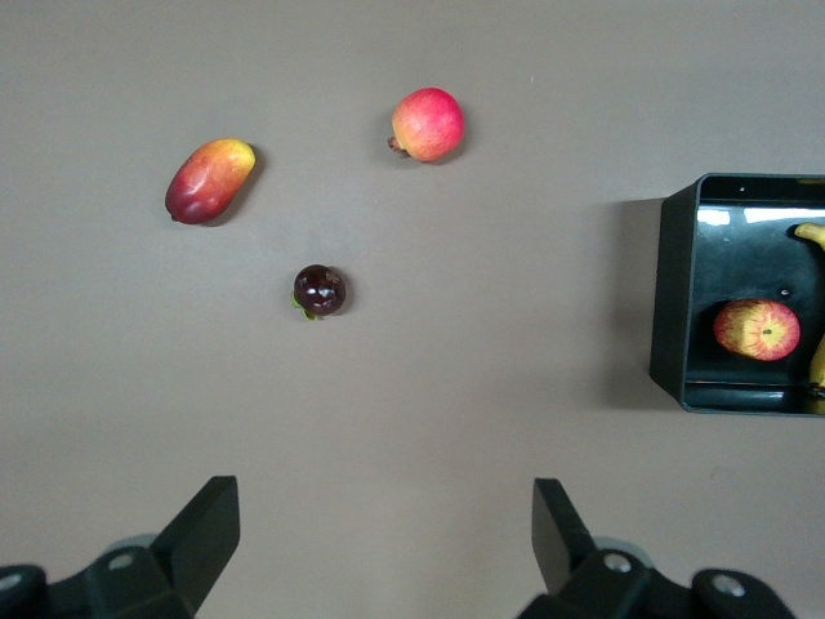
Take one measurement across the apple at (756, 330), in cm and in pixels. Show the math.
Actual span ~ 6.7 cm
Edge pixels: (756, 298), (756, 359)
Apparent span = 359 - 298 = 61 px
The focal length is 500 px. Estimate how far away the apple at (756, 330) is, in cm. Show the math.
Depth = focal length * actual span / apparent span = 500 * 6.7 / 61 = 54.9 cm
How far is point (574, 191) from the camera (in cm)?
59.4
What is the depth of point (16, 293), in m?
0.64
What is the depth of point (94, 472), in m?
0.66
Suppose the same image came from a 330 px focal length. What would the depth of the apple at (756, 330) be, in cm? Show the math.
Depth = focal length * actual span / apparent span = 330 * 6.7 / 61 = 36.2 cm
